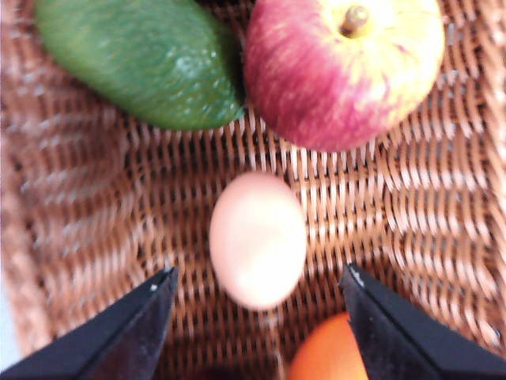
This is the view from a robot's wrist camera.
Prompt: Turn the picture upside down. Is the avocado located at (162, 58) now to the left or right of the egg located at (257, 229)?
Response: Right

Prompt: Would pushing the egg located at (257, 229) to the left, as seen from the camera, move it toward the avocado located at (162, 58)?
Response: Yes

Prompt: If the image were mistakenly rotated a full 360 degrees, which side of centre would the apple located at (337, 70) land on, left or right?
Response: Right

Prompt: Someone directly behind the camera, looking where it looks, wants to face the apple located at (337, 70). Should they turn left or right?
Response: Right

